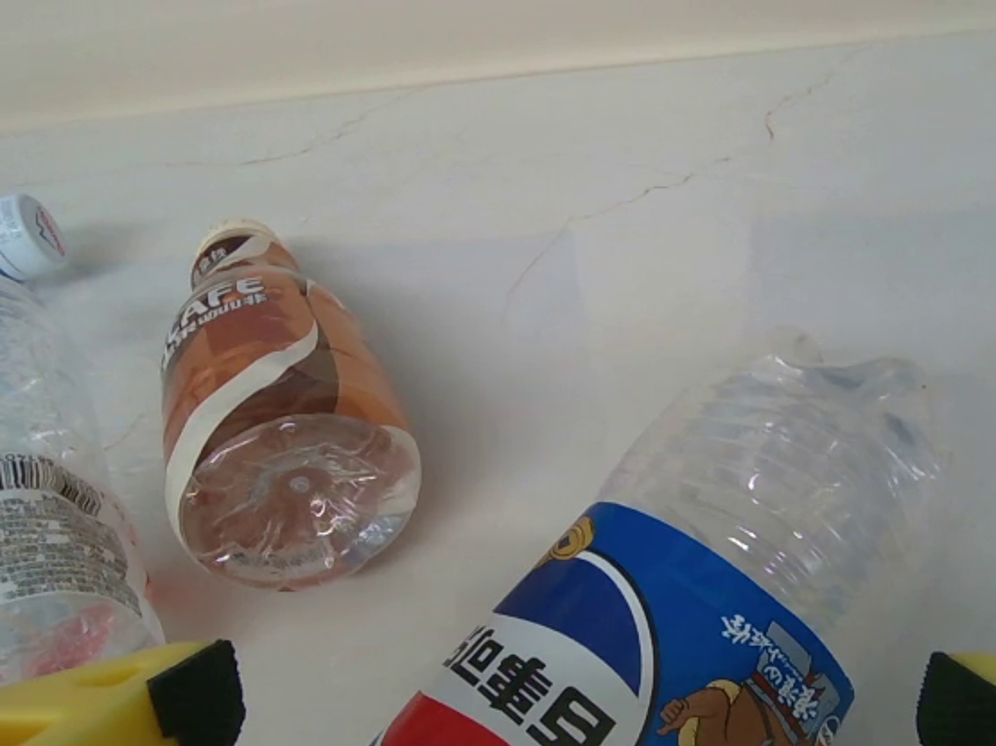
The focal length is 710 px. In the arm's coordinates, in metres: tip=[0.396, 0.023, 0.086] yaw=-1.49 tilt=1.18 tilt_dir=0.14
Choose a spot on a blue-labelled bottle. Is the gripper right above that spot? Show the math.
Blue-labelled bottle: at (648, 703)
Where the gripper would land: (596, 728)
Offset right in the image: about 0.008 m
Offset up in the image: about 0.003 m
Image right, in the arm's axes = (cos(yaw), sin(yaw)) = (cos(-1.49), sin(-1.49)) = (0.081, -0.997)
Image up, in the arm's axes = (-sin(yaw), cos(yaw)) = (0.997, 0.081)
Move = offset right * image right + offset up * image up = 0.008 * (0.081, -0.997) + 0.003 * (0.997, 0.081) = (0.004, -0.008) m
New position = tip + move = (0.396, 0.023) + (0.004, -0.008) = (0.400, 0.015) m
Distance to move = sqrt(0.004^2 + (-0.008)^2) = 0.009 m
Lined up (within 0.02 m)? 0.009 < 0.02, so yes
